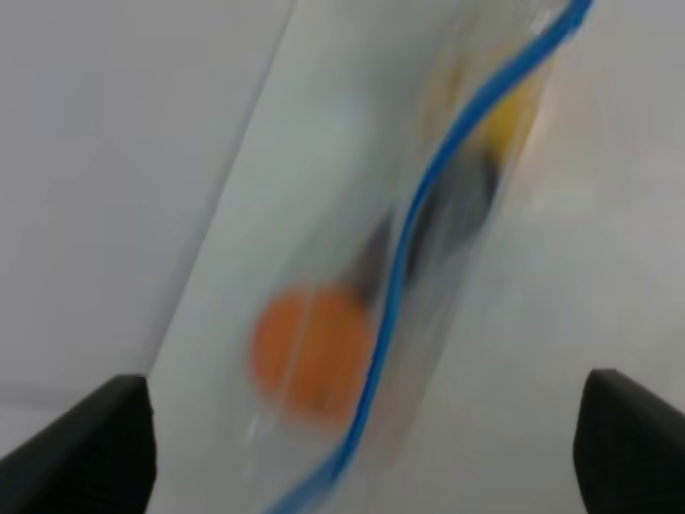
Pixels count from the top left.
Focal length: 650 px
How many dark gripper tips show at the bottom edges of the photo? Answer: Two
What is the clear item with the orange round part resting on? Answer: A pale, whitish surface
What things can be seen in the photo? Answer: Blue strip, clear wrapped item, pale surface, dark gripper tips
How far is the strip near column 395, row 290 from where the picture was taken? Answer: Approximately 44.1 centimeters
